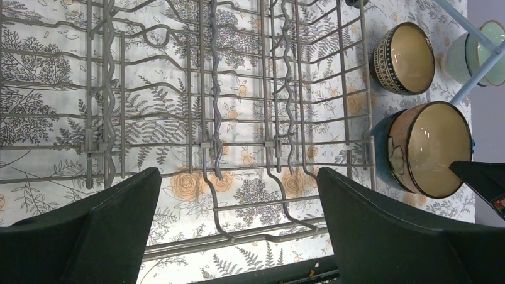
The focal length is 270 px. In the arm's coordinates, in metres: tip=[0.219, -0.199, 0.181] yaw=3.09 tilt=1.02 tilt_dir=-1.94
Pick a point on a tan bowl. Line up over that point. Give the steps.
Tan bowl: at (402, 61)
Where the gripper would land: (170, 162)
Offset right in the picture ≈ 0.374 m
Offset up in the picture ≈ 0.169 m
Picture right, in the arm's axes = (cos(yaw), sin(yaw)) = (cos(3.09), sin(3.09)) = (-0.999, 0.052)
Picture up, in the arm's axes = (-sin(yaw), cos(yaw)) = (-0.052, -0.999)
Move = offset right × picture right + offset up × picture up = 0.374 × (-0.999, 0.052) + 0.169 × (-0.052, -0.999) = (-0.382, -0.149) m
Target = tip + move = (0.219, -0.199) + (-0.382, -0.149) = (-0.163, -0.348) m
Length of the move = √((-0.382)² + (-0.149)²) = 0.410 m
Lined up before moving (within 0.02 m)? 0.410 ≥ 0.02, so no
